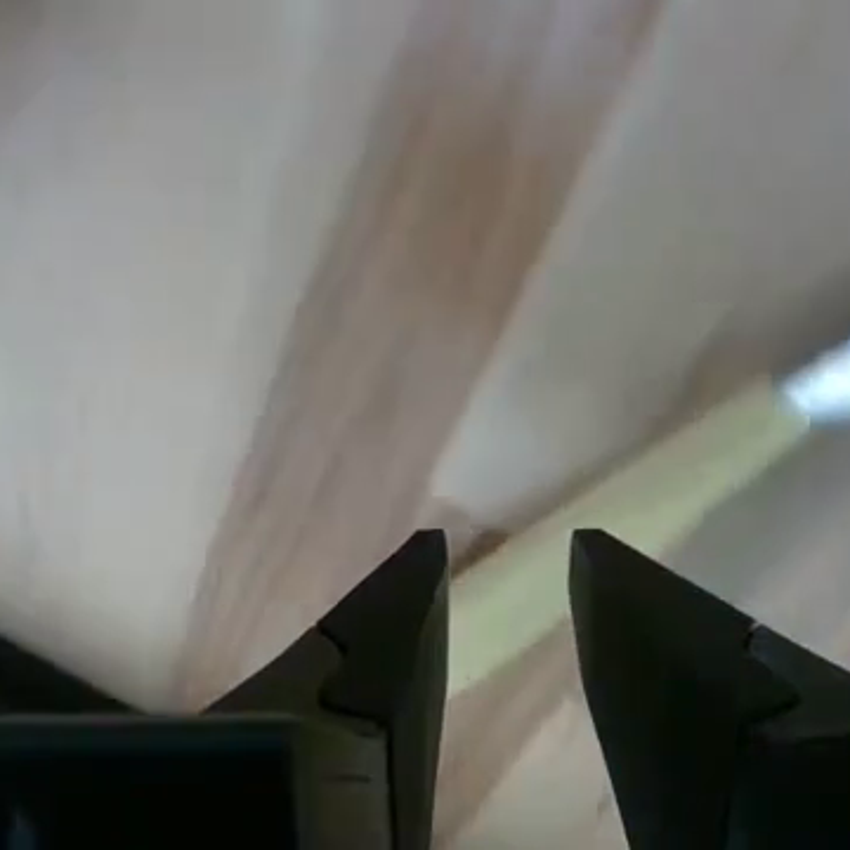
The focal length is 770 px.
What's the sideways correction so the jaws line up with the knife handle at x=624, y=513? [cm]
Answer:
2.2 centimeters to the right
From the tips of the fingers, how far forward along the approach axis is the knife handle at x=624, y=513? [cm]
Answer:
roughly 2.3 centimeters
